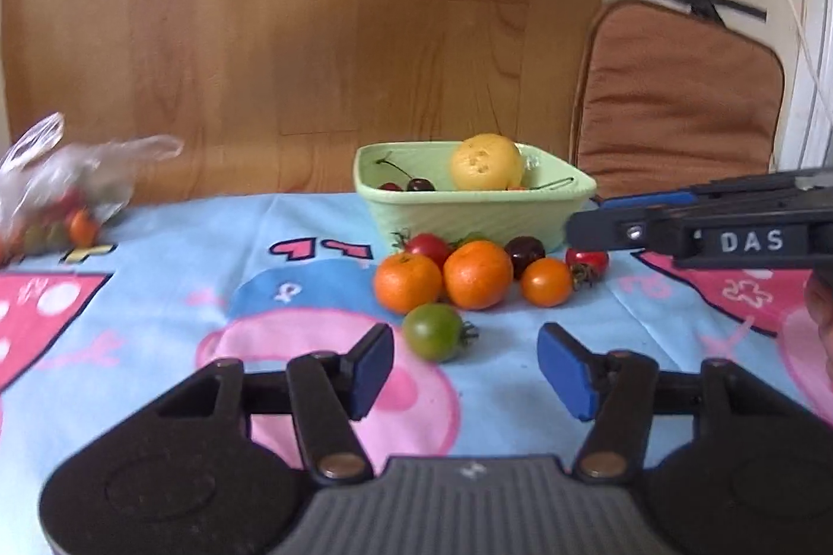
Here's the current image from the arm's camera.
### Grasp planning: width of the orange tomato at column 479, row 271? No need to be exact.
4 centimetres.

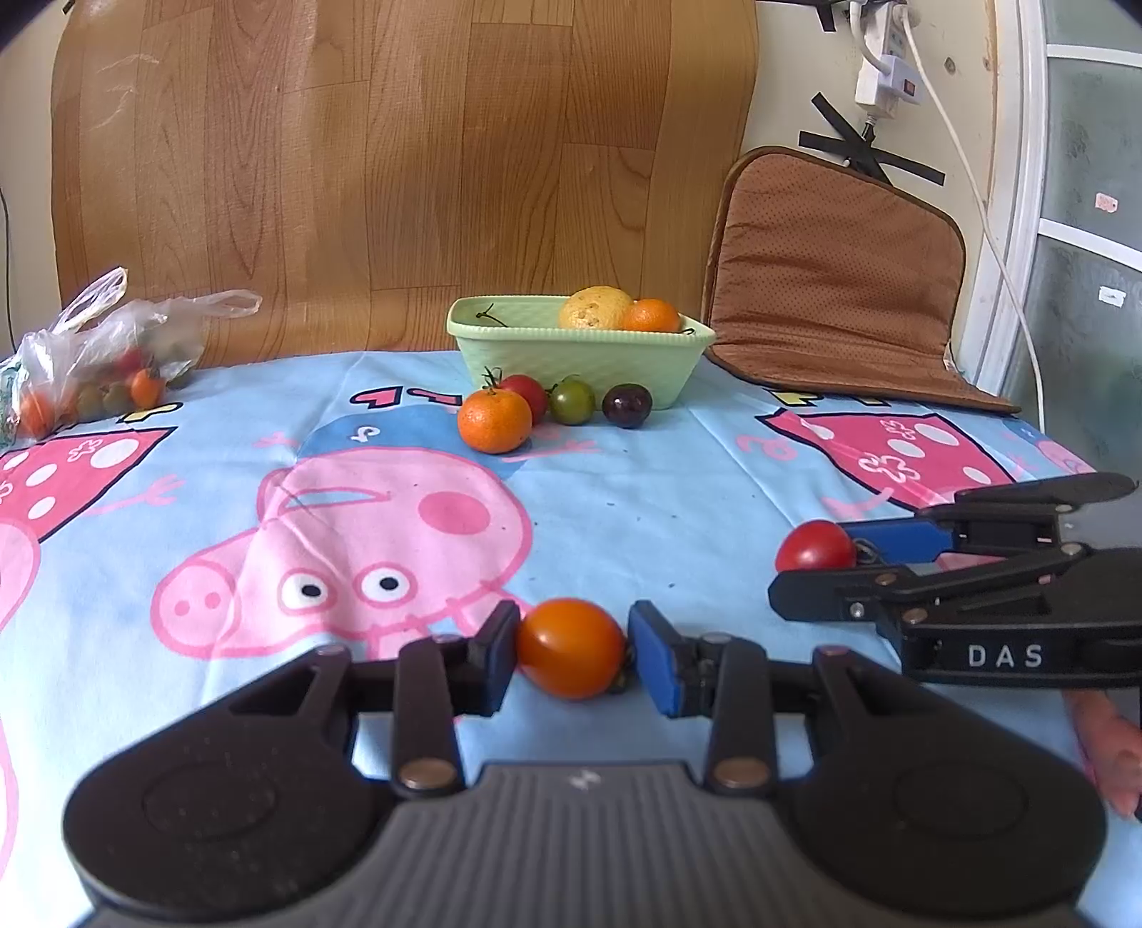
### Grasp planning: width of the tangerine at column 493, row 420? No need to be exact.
4 centimetres.

